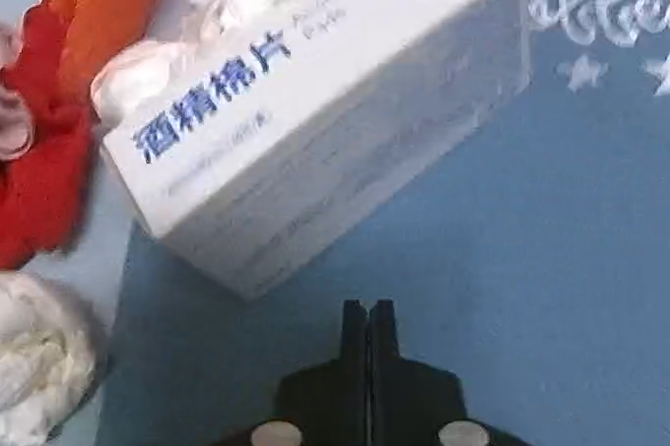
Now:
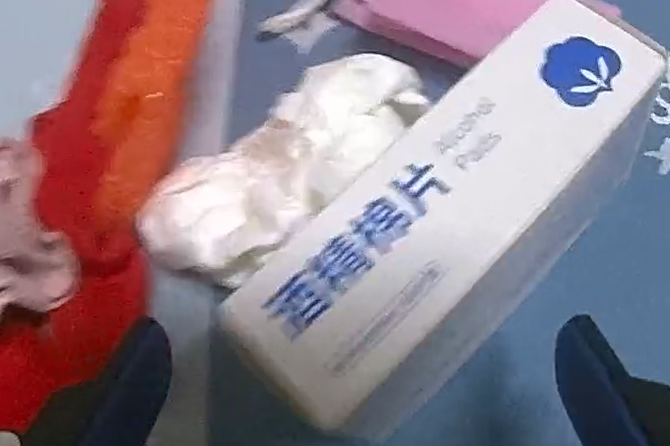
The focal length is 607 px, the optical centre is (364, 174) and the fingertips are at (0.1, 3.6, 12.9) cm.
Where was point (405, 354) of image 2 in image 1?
[224, 183]
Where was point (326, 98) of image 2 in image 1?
out of view
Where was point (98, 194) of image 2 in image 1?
[59, 67]
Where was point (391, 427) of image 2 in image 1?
[260, 279]
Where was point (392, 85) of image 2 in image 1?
out of view
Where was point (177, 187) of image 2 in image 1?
[121, 63]
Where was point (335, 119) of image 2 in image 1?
[246, 8]
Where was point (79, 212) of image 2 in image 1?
[42, 81]
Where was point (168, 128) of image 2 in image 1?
[122, 15]
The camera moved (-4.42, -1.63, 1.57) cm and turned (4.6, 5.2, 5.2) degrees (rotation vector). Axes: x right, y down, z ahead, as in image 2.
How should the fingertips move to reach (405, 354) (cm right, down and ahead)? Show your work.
Match in image 1: (224, 183)
Lens distortion: small
With the camera's turn undone = (224, 183) rotated by (-4.6, -5.2, -5.2) degrees = (167, 248)
Shift in x = 167 - 405 = -238 px
Pixels from centre = 167 - 364 = -197 px
Depth = (focal length * move right - pixels from centre * move ahead) / shift = (607 * (-4.42) - (-197) * 1.57) / (-238) = (-2682.94 - (-309.29)) / (-238) = -2373.65 / (-238) = 10.0 cm
Right of the camera = (x - centre x) * depth / focal length = (405 - 364) * 10.0 / 607 = 0.7 cm
Down from the camera = (y - centre y) * depth / focal length = (354 - 174) * 10.0 / 607 = 3.0 cm
Offset = (right, down, depth) - fingertips = (0.7, 3.0, 10.0) - (0.1, 3.6, 12.9) = (0.6, -0.6, -2.9) cm
Would closing now pinch that exact spot? maybe
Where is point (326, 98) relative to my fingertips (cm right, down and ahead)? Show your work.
Match in image 1: out of view, so can't triangulate
Depth by eye ~ 14.5 cm
Right of the camera = (x - centre x) * depth / focal length = (326 - 364) * 14.5 / 607 = -0.9 cm
Down from the camera = (y - centre y) * depth / focal length = (98 - 174) * 14.5 / 607 = -1.8 cm
Offset = (right, down, depth) - fingertips = (-0.9, -1.8, 14.5) - (0.1, 3.6, 12.9) = (-1.0, -5.4, 1.6) cm
Would closing now pinch that exact spot? no
